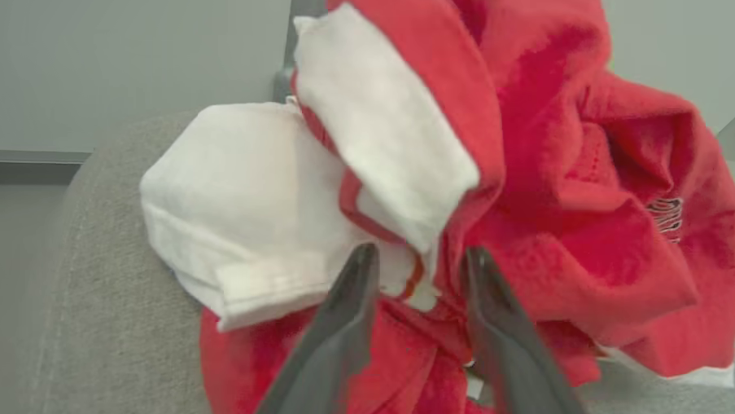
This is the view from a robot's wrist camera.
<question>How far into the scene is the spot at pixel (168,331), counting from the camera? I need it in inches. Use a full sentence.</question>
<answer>From where the picture was taken, the spot at pixel (168,331) is about 6 in away.</answer>
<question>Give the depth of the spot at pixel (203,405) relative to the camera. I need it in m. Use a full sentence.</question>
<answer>The camera sees the spot at pixel (203,405) at a depth of 0.14 m.</answer>
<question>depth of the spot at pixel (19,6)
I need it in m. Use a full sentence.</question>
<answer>The distance between the lens and the spot at pixel (19,6) is 0.42 m.</answer>
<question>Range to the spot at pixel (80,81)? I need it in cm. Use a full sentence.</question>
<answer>The spot at pixel (80,81) sits 49 cm from the camera.</answer>
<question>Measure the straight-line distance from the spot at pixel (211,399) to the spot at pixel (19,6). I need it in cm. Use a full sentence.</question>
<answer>The distance separating the spot at pixel (211,399) and the spot at pixel (19,6) is roughly 48 cm.</answer>
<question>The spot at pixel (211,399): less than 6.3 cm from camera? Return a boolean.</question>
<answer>false</answer>
